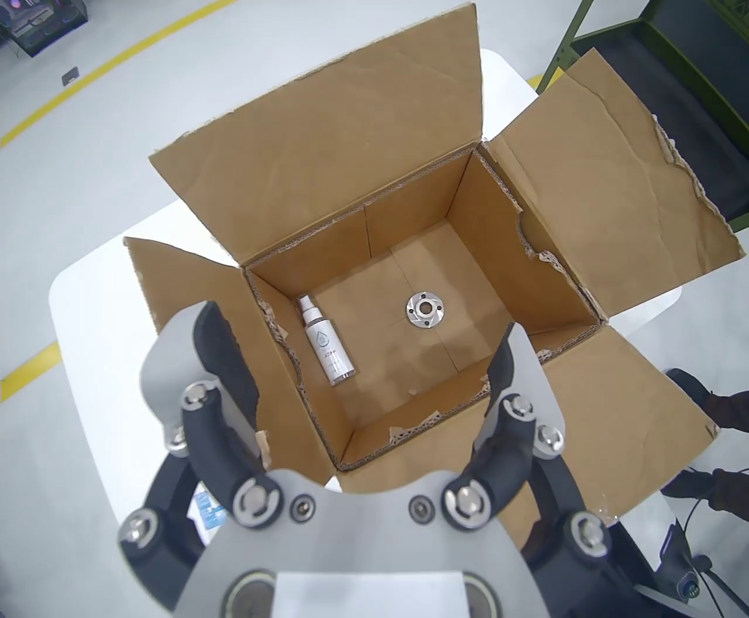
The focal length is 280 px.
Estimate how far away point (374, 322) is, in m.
0.44
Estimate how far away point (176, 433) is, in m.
0.08
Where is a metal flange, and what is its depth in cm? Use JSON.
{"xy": [425, 309], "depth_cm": 42.7}
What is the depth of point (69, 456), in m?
1.01
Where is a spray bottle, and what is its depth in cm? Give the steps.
Position in the image: (329, 352)
Opposite edges: (302, 296), (344, 379)
Size in pixels = √((344 - 302)² + (379 - 296)²) = 93 px
Physical size ≈ 13.8 cm
Distance from the camera = focal length × physical size / size in pixels = 280 × 13.8 / 93 = 41.5 cm
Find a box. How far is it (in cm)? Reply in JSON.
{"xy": [329, 153], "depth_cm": 25.8}
